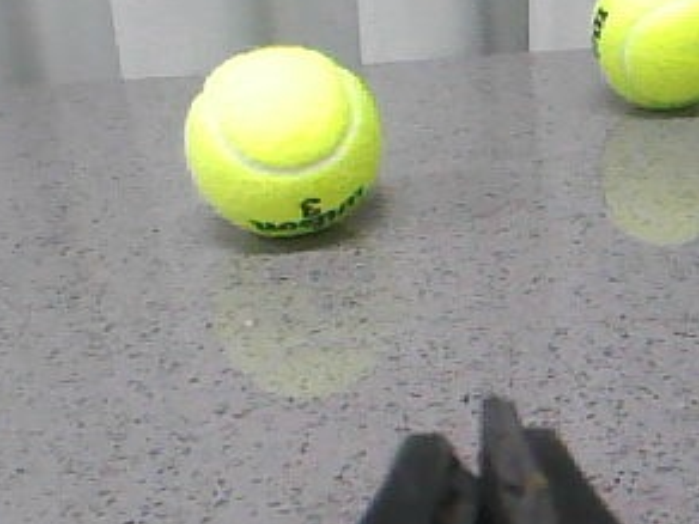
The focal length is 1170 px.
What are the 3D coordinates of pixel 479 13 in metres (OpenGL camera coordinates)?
(0.073, 0.140, -0.651)

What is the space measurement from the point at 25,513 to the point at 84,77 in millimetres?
444

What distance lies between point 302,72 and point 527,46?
28.2 centimetres

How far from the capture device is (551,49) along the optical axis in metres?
0.653

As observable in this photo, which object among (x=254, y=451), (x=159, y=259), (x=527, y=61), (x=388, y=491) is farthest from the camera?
(x=527, y=61)

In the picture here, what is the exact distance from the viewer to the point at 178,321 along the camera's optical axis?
0.383 metres

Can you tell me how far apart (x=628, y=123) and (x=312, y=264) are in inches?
7.16

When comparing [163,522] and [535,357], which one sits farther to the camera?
[535,357]

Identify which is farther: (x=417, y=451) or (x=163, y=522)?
(x=163, y=522)

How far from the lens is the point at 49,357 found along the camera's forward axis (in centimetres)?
37.2

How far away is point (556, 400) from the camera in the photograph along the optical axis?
0.999 feet

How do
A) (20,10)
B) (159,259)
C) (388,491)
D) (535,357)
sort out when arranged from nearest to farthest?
(388,491) → (535,357) → (159,259) → (20,10)

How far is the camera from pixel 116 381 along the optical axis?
0.351 m

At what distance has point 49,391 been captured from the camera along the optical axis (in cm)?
35.0

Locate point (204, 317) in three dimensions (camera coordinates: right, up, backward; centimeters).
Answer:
(-4.6, -1.8, -38.4)

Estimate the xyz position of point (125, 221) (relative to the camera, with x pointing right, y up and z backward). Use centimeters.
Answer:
(-8.8, 1.6, -47.6)

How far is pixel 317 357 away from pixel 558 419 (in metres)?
0.081

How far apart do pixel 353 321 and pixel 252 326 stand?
3.2 centimetres

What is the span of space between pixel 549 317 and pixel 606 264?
0.137ft

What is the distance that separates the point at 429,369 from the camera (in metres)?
0.329

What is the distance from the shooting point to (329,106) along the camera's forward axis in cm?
40.3

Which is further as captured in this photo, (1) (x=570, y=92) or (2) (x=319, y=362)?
(1) (x=570, y=92)

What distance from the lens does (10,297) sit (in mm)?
420
